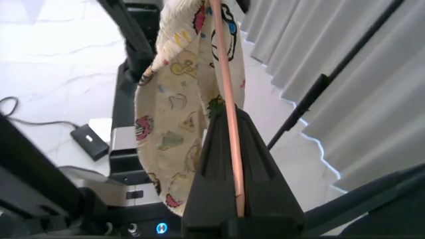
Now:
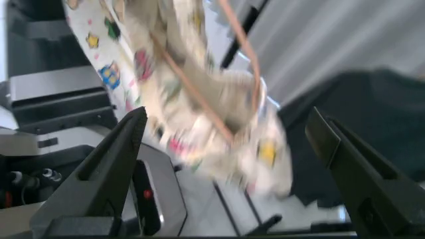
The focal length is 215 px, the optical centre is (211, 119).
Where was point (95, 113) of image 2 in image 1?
hidden
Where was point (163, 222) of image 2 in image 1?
out of view
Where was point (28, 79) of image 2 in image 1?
[127, 131]
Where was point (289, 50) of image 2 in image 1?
[351, 116]
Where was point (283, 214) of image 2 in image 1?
out of view
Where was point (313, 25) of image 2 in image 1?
[380, 93]
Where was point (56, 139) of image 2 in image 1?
[141, 191]
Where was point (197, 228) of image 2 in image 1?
out of view
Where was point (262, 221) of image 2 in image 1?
out of view
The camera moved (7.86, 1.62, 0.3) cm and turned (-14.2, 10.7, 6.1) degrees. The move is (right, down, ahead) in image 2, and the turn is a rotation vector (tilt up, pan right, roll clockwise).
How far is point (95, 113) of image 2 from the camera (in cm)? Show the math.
Match in image 1: hidden, so can't triangulate
Estimated depth ≈ 38.7 cm
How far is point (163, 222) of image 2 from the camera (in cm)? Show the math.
Match in image 1: out of view, so can't triangulate
Estimated depth ≈ 76.2 cm
